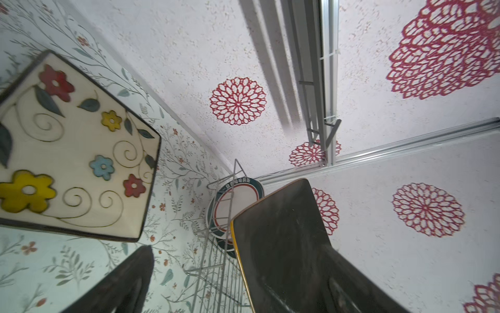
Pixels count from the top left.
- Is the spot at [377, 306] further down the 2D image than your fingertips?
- Yes.
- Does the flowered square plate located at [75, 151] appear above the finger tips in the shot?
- Yes.
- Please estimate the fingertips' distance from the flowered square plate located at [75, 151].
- 11.0 inches.
